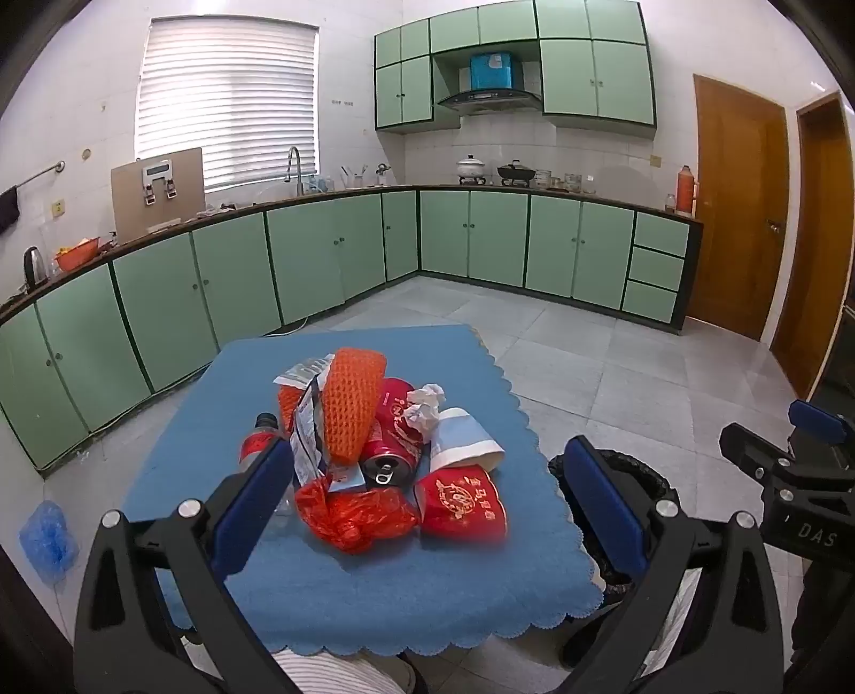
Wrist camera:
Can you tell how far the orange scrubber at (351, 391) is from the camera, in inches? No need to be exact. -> 13
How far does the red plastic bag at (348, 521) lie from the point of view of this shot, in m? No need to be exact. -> 0.25
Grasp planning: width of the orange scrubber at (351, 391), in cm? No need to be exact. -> 6
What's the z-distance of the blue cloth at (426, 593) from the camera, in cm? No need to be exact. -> 23
